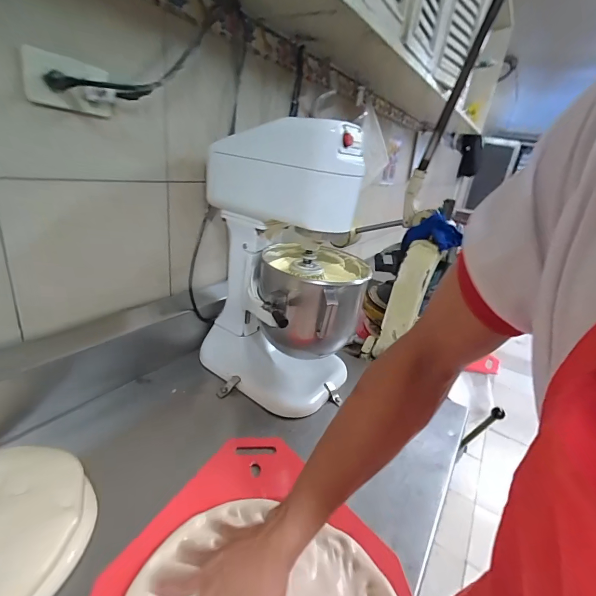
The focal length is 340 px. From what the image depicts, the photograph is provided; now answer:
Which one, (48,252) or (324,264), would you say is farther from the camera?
(324,264)

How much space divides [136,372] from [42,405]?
0.605ft

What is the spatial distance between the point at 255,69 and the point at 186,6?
0.608ft

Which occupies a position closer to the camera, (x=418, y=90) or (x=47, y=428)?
(x=47, y=428)

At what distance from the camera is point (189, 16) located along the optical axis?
669 millimetres

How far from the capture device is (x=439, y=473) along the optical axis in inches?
24.66

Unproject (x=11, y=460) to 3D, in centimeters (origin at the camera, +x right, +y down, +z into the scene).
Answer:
(-43.2, 24.5, 50.6)

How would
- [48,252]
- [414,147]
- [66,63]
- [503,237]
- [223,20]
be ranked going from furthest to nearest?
[414,147] → [223,20] → [48,252] → [66,63] → [503,237]

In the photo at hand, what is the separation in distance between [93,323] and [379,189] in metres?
1.586

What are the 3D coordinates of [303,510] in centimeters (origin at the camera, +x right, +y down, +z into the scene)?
(0.5, 20.3, 32.0)

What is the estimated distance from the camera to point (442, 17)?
1.005m

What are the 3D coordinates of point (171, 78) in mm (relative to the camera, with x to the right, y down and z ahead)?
(-212, -369, 564)

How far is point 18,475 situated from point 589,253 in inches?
27.41

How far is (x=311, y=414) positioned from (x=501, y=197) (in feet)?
1.930

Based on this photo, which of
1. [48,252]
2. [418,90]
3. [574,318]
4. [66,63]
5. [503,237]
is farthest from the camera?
[418,90]

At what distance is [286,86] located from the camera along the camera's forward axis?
93.3 centimetres

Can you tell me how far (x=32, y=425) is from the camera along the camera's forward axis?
592 millimetres

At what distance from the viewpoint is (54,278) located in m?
0.603

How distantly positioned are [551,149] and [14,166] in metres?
0.659

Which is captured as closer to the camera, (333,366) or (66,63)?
(66,63)

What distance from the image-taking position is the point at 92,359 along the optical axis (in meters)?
0.661

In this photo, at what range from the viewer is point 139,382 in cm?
74.6

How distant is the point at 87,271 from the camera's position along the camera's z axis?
0.637 m
